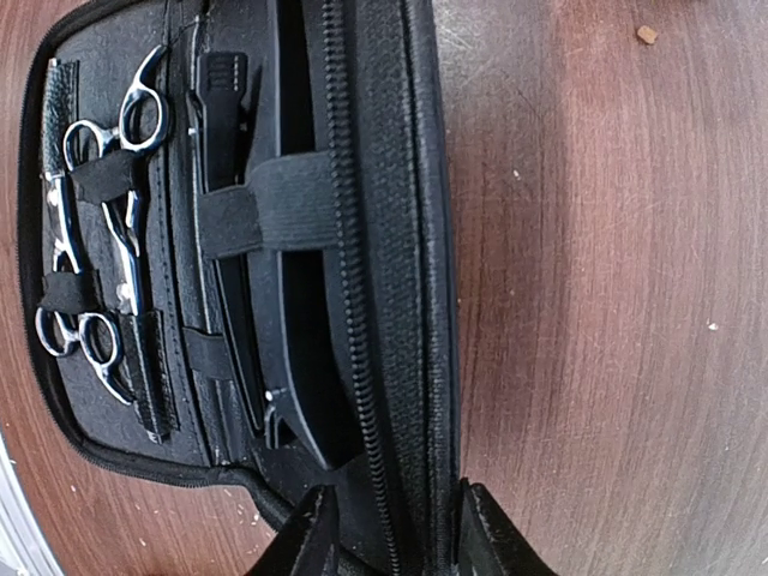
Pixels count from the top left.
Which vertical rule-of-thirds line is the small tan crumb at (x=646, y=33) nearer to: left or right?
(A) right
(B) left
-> A
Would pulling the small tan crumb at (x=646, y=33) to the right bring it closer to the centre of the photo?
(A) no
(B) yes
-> A
